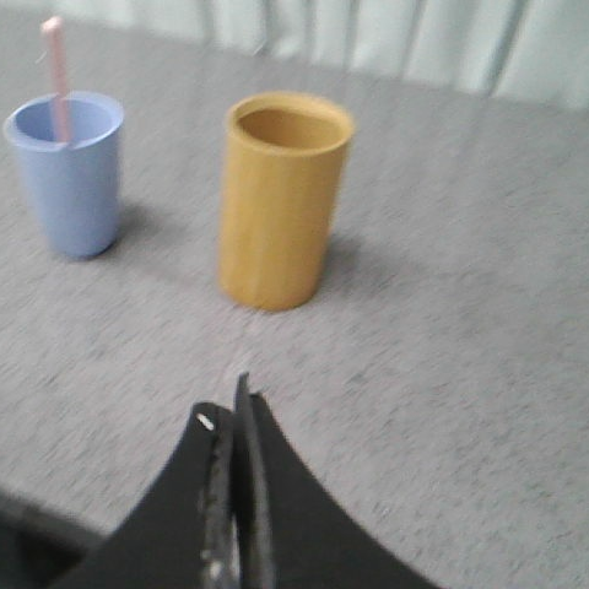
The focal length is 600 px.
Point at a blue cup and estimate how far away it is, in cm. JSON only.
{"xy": [69, 178], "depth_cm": 42.0}
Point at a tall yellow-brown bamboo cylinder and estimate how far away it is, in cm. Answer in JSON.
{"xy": [287, 138], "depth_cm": 43.1}
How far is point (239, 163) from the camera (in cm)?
37.7
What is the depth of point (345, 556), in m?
0.066
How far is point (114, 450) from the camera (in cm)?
35.4
